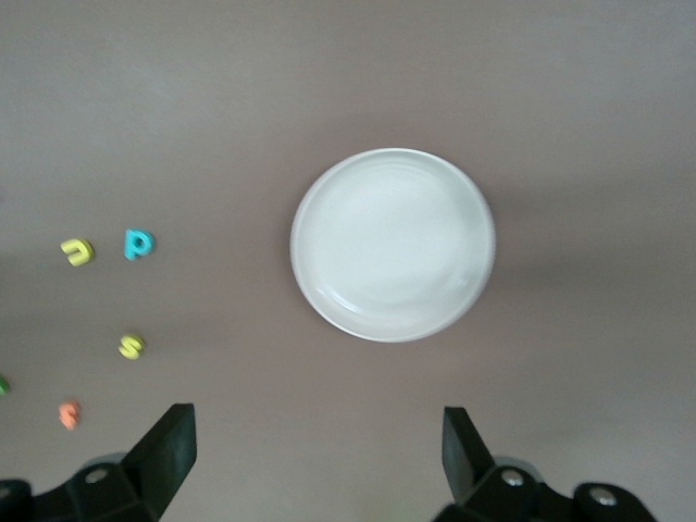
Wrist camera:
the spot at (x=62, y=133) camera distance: 40.8 centimetres
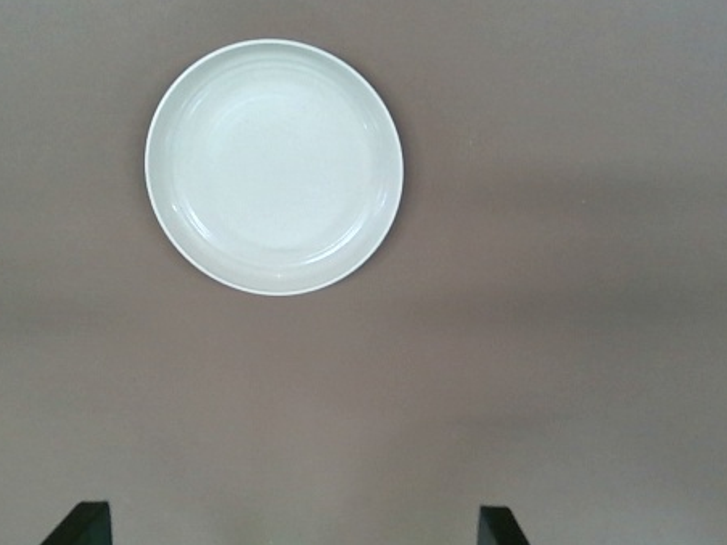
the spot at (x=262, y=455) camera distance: 59.6 centimetres
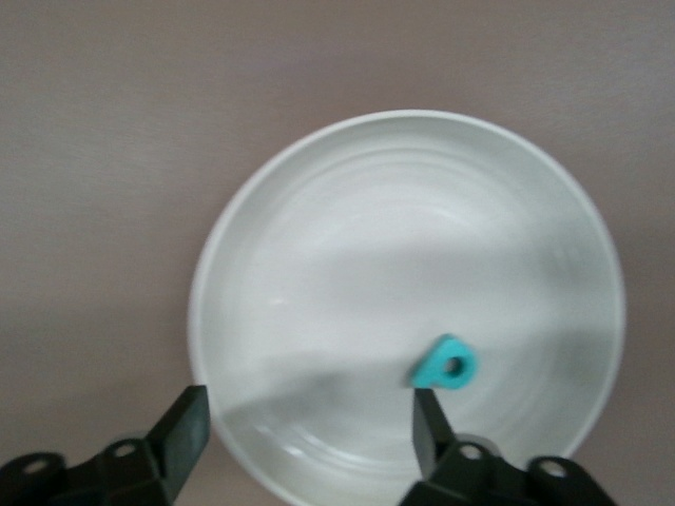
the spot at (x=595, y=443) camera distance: 22.0 centimetres
